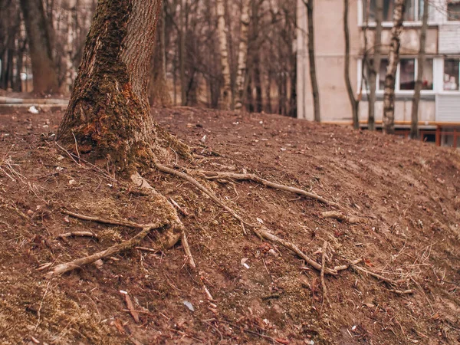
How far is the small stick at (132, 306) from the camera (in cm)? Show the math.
Edges: (125, 294), (138, 322)
Physical span ≈ 20.2 cm
Span in pixels = sqrt((138 - 125)^2 + (322 - 294)^2) = 31 px
Focal length ≈ 550 px
Distance = focal length * physical span / span in pixels = 550 * 20.2 / 31 = 358.4 cm
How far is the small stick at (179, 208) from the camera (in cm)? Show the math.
Edges: (169, 197), (187, 216)
Physical span ≈ 23.2 cm
Span in pixels = sqrt((187 - 169)^2 + (216 - 197)^2) = 26 px
Distance = focal length * physical span / span in pixels = 550 * 23.2 / 26 = 490.8 cm
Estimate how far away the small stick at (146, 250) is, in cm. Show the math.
Edges: (135, 247), (160, 252)
Physical span ≈ 19.6 cm
Span in pixels = sqrt((160 - 135)^2 + (252 - 247)^2) = 25 px
Distance = focal length * physical span / span in pixels = 550 * 19.6 / 25 = 431.2 cm
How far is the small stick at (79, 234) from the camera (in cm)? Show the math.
Edges: (57, 235), (97, 234)
Physical span ≈ 28.8 cm
Span in pixels = sqrt((97 - 57)^2 + (235 - 234)^2) = 40 px
Distance = focal length * physical span / span in pixels = 550 * 28.8 / 40 = 396.0 cm
